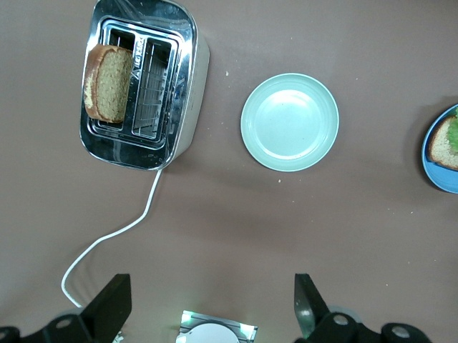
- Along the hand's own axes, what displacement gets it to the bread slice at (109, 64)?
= left 15.3 cm, then up 19.1 cm, then forward 22.0 cm
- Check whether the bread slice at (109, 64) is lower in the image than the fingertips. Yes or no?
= no
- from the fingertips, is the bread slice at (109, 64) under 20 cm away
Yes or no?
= no
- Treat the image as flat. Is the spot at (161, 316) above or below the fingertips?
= below
